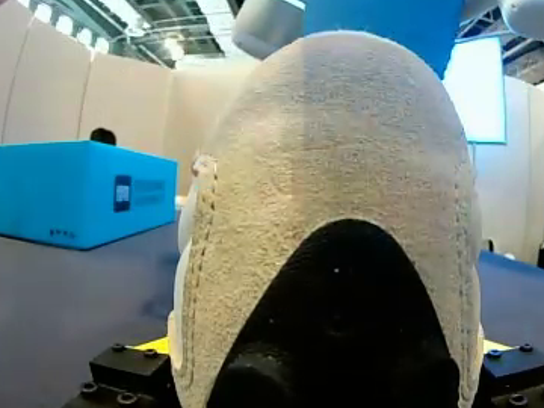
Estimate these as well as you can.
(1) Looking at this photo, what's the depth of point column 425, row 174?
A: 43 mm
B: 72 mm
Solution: B: 72 mm
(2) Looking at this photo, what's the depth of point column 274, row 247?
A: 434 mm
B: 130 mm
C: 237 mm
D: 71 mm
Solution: D: 71 mm
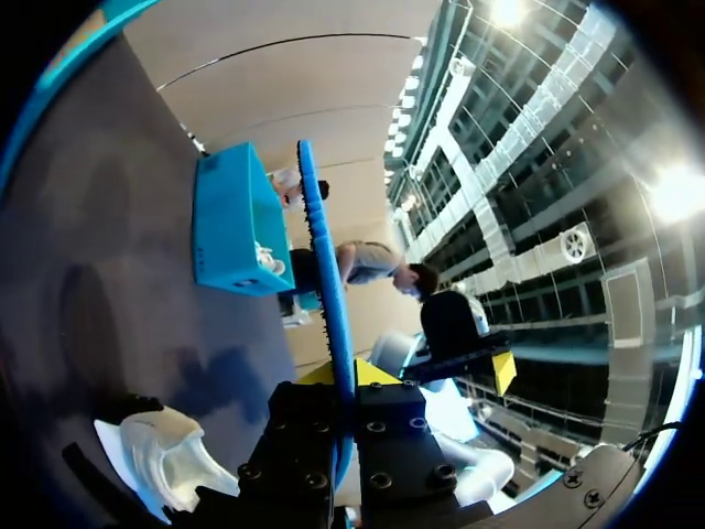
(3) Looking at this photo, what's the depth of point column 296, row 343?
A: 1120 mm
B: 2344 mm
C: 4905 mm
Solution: B: 2344 mm
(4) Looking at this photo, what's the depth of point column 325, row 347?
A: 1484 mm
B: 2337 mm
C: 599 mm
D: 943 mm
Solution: B: 2337 mm
